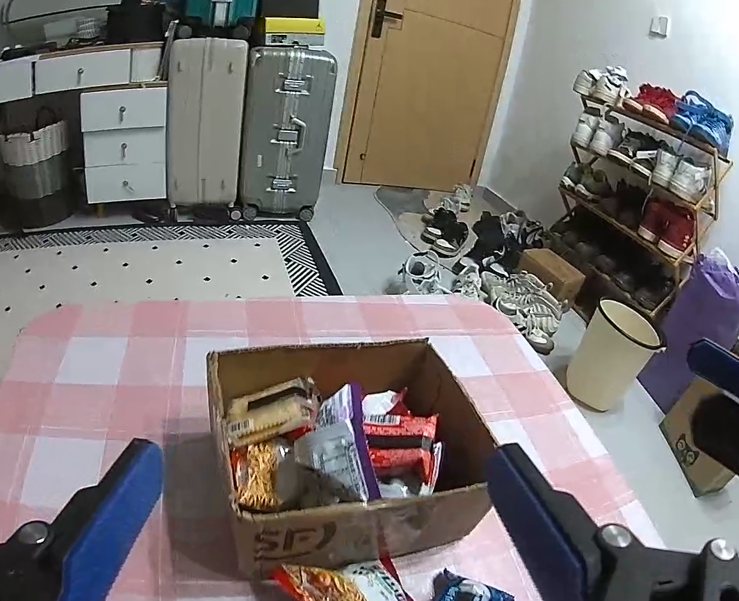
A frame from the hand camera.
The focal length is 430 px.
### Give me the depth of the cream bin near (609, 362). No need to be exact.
Roughly 5 feet.

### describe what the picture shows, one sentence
An open cardboard box of packaged snacks sits on a pink and white checked tablecloth between gripper parts, with suitcases, a wooden door and lots of shoes in the room behind.

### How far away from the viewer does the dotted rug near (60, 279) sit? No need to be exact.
Roughly 5 feet.

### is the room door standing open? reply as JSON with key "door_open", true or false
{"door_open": false}

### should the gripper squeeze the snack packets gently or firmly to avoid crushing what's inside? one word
Gently

